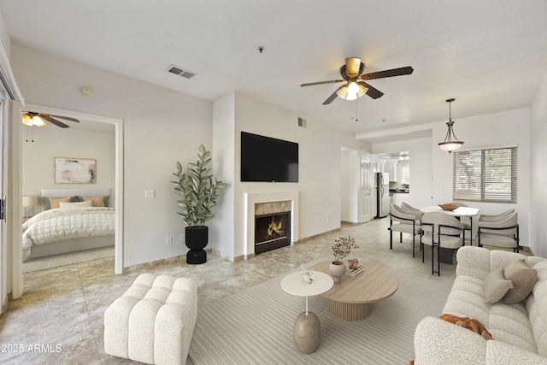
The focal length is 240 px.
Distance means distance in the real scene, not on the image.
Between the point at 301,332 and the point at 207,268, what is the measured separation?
89.7 inches

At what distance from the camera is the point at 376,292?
224 centimetres

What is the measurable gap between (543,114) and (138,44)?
5744 mm

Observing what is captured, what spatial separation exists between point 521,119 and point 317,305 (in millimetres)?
5884

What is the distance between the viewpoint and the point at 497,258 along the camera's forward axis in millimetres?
2316

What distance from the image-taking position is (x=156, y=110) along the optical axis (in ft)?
12.7

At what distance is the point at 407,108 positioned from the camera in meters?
4.94

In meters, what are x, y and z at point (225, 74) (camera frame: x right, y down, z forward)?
(-0.71, -1.59, 3.47)

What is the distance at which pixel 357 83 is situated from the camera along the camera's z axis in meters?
3.00

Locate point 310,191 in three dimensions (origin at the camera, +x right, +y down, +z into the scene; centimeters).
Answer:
(90, 23, 571)

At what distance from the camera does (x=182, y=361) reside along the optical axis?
1.69 m

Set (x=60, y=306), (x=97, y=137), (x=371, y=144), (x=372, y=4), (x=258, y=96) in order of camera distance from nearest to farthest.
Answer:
(x=372, y=4) < (x=60, y=306) < (x=258, y=96) < (x=97, y=137) < (x=371, y=144)

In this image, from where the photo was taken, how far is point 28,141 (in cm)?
558

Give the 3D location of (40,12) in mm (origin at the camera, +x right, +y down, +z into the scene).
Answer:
(-2233, -1631, 2254)

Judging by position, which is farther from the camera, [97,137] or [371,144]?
[371,144]

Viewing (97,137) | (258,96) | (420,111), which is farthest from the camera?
(97,137)

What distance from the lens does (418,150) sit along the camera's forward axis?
24.6 ft

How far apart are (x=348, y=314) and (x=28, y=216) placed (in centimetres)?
719

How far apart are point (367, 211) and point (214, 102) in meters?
6.30

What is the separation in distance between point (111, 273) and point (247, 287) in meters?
2.11

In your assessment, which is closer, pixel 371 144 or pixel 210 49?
pixel 210 49

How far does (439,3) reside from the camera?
6.77 ft

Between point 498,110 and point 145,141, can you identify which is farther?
point 498,110
